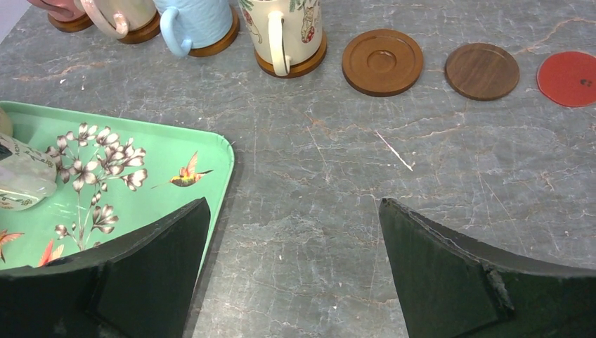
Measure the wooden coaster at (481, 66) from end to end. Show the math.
Real size ≈ 9.0 cm
Edges: (445, 71), (519, 71)
Size in pixels = 519 − 445 = 74 px
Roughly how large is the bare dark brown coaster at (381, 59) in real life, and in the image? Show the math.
Real size ≈ 10.8 cm
Edges: (342, 62), (423, 62)
Size in pixels = 423 − 342 = 81 px
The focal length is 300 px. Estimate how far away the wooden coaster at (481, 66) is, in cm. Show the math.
Distance = focal length × real size / size in pixels = 300 × 9.0 / 74 = 36.5 cm
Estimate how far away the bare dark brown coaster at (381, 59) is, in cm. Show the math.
Distance = focal length × real size / size in pixels = 300 × 10.8 / 81 = 40.0 cm
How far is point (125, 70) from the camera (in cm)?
49.3
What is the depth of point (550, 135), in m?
0.357
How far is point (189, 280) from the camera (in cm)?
12.2
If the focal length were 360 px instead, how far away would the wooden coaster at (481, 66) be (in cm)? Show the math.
Distance = focal length × real size / size in pixels = 360 × 9.0 / 74 = 43.8 cm
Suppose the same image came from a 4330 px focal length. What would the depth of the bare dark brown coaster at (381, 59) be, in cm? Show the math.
Distance = focal length × real size / size in pixels = 4330 × 10.8 / 81 = 577.3 cm
